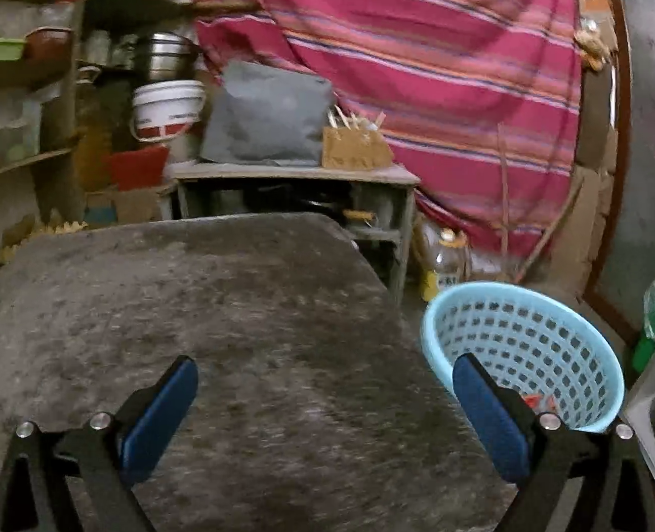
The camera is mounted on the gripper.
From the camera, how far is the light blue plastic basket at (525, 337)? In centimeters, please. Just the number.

37.4

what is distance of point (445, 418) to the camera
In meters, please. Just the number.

0.202

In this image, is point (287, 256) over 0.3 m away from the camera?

Yes

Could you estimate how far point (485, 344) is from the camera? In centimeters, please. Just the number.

40.3

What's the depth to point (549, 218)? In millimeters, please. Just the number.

1333

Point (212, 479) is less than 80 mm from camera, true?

No

